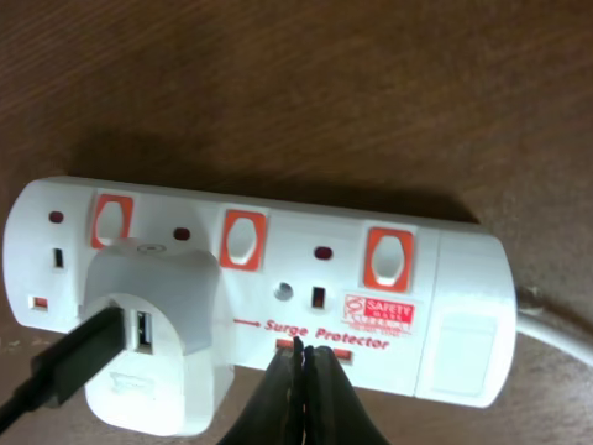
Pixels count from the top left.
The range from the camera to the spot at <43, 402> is 4.0 in.
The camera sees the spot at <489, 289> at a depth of 5.5 in.
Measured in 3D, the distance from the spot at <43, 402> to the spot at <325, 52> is 5.7 in.
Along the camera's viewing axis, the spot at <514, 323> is 5.5 in out.
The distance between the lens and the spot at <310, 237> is 5.8 in.
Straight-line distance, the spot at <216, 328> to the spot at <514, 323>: 4.1 in.
